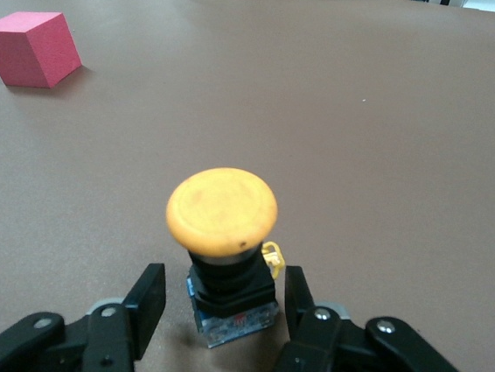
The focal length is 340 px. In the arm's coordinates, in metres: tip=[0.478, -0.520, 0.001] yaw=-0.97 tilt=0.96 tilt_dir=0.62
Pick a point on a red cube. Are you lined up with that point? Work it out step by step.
Red cube: pixel (30, 49)
Spot straight below the gripper: (224, 293)
Error right in the image ≈ -0.196 m
Error up in the image ≈ 0.242 m
Image right, in the arm's axes = (cos(yaw), sin(yaw)) = (cos(-0.97), sin(-0.97)) = (0.565, -0.825)
Image up, in the arm's axes = (-sin(yaw), cos(yaw)) = (0.825, 0.565)
Move = error right × image right + error up × image up = -0.196 × (0.565, -0.825) + 0.242 × (0.825, 0.565) = (0.089, 0.298) m
New position = tip + move = (0.478, -0.520) + (0.089, 0.298) = (0.567, -0.222) m
Length of the move = √(0.089² + 0.298²) = 0.311 m
Lined up (within 0.02 m)? 0.311 ≥ 0.02, so no
